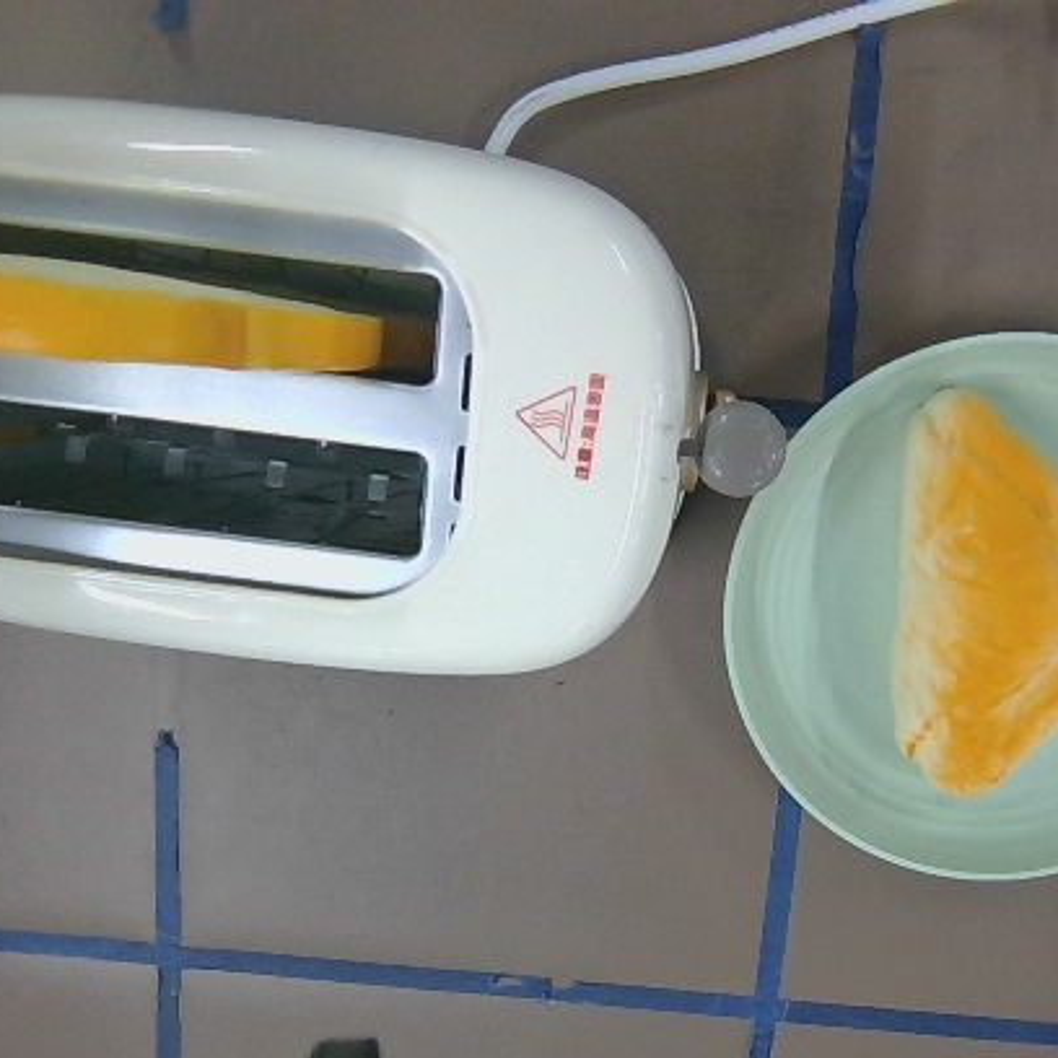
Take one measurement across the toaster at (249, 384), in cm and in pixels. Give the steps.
Real size: about 12.7 cm
Endpoints: (220, 651), (279, 120)
Size in pixels = sqrt((279 - 220)^2 + (651 - 120)^2) = 534 px
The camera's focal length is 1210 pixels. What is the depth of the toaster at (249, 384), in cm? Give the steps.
Depth = focal length * real size / size in pixels = 1210 * 12.7 / 534 = 28.8 cm
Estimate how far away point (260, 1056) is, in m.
0.498
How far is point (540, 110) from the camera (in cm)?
41.6
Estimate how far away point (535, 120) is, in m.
0.418
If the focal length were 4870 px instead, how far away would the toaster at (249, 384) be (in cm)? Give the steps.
Depth = focal length * real size / size in pixels = 4870 * 12.7 / 534 = 115.8 cm
